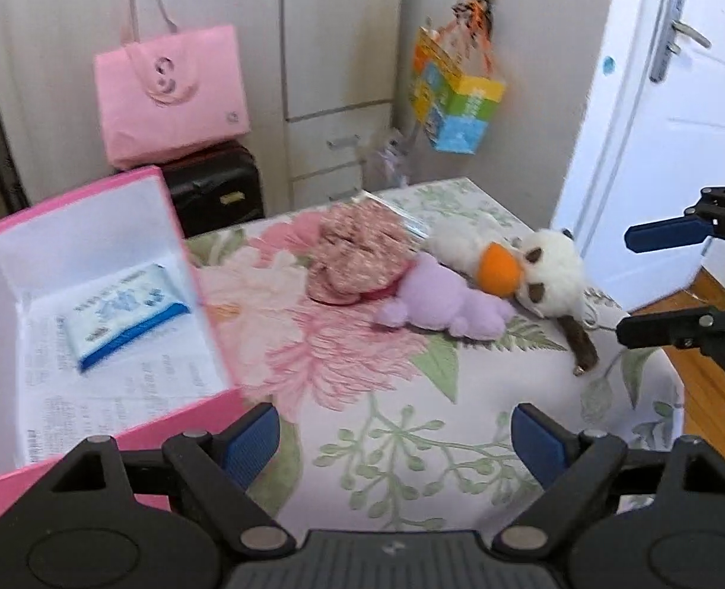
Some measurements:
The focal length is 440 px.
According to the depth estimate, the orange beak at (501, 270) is 39.4 centimeters from the camera.
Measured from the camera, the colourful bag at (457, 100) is 83.2 centimeters away.
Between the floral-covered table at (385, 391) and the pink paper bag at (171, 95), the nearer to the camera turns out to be the floral-covered table.
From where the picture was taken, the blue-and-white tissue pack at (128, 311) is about 36.6 centimeters away.
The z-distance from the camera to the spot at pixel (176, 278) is 41.8 centimeters.
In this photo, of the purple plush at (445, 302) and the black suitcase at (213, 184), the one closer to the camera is the purple plush.
